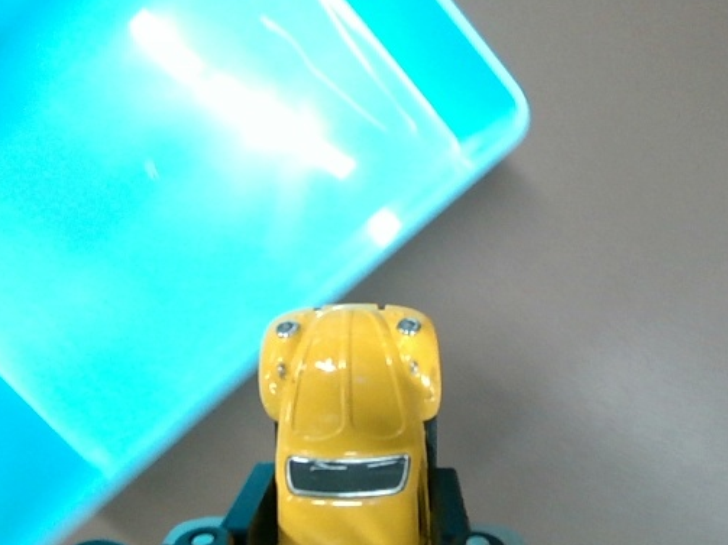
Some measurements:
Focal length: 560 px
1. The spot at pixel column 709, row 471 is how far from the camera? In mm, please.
343 mm
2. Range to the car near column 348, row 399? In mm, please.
137 mm
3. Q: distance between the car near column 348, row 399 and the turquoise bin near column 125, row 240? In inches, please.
9.6 in
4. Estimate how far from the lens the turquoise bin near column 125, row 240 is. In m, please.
0.335 m
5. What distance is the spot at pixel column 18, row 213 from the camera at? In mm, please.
334 mm
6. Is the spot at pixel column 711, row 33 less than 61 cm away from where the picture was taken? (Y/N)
Y
